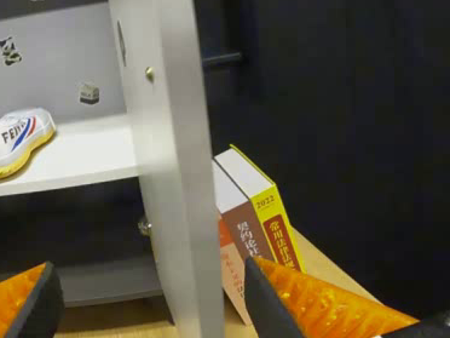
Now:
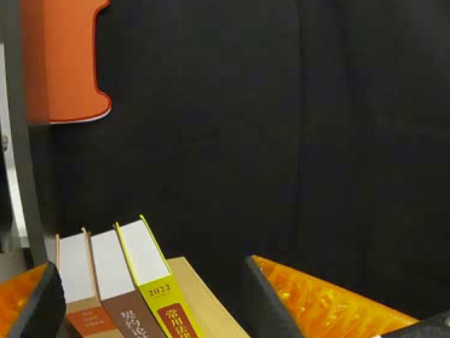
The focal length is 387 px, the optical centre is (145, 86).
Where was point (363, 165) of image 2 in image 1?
[410, 98]
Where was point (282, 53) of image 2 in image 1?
[328, 0]
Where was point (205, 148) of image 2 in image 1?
[269, 89]
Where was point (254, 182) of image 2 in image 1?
[315, 119]
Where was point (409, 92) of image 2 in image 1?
[444, 30]
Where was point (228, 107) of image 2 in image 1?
[286, 51]
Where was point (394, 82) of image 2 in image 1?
[431, 21]
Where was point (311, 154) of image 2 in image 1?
[362, 91]
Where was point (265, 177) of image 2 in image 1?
[324, 114]
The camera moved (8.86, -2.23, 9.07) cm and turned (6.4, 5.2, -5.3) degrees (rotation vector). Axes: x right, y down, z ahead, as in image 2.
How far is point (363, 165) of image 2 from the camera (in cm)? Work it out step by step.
Same point in image 1: (410, 98)
Lens distortion: too large to triangulate
Depth by eye ≈ 85.4 cm
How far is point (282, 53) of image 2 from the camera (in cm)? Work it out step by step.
Same point in image 1: (328, 0)
Lens distortion: too large to triangulate
Depth by eye ≈ 97.1 cm
